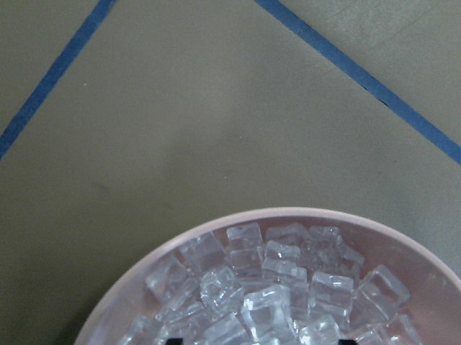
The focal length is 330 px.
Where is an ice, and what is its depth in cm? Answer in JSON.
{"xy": [221, 291], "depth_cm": 18.6}
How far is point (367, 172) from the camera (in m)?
0.240
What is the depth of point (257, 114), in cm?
23.4
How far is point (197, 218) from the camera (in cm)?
23.8
